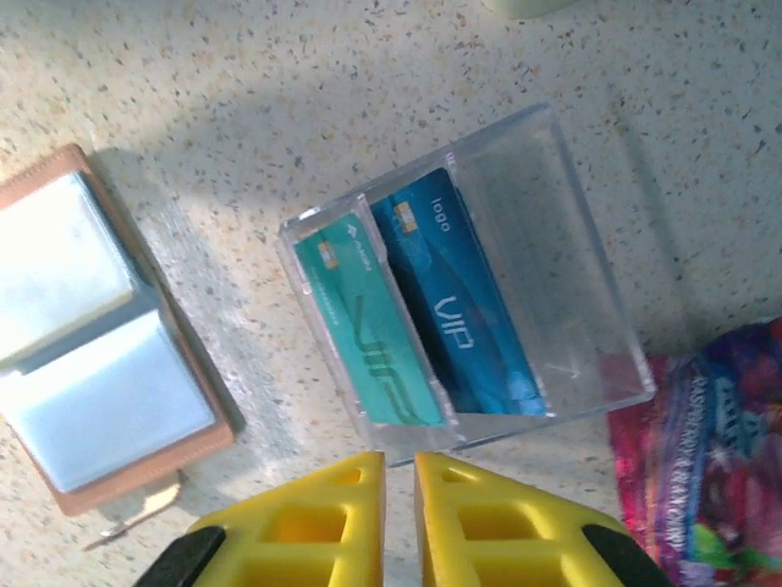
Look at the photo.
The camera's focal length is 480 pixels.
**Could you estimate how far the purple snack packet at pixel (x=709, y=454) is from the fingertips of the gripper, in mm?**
Roughly 148 mm.

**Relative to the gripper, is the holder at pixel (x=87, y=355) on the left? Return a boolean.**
True

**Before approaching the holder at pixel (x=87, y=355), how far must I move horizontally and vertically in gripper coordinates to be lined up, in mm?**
Left: 148 mm, then down: 53 mm.

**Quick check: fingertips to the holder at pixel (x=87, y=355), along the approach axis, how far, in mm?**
Roughly 123 mm.

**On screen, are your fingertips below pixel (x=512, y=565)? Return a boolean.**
False.

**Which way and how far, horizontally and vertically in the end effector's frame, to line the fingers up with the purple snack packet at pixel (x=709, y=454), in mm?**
Right: 118 mm, then down: 60 mm.

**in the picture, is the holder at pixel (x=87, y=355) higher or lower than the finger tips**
Higher.

